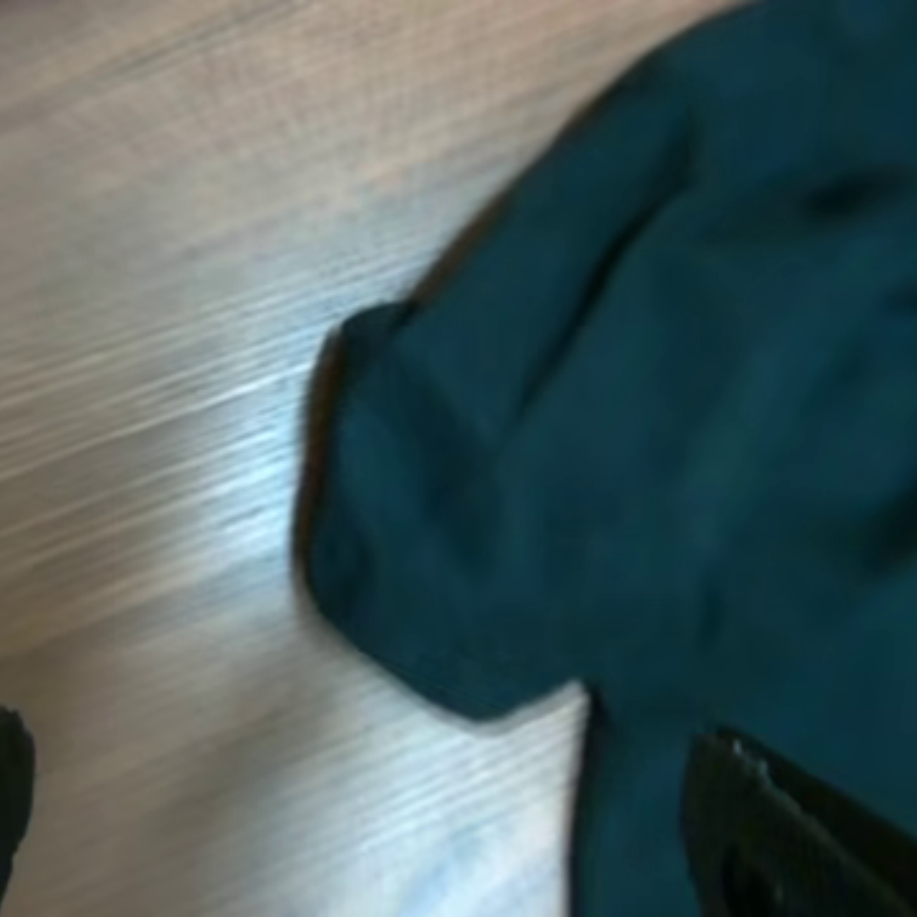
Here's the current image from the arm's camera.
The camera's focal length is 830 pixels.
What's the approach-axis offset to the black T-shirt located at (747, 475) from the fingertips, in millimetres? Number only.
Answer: 152
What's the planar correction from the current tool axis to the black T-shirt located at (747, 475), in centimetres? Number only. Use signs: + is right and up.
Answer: [11.7, -4.1]
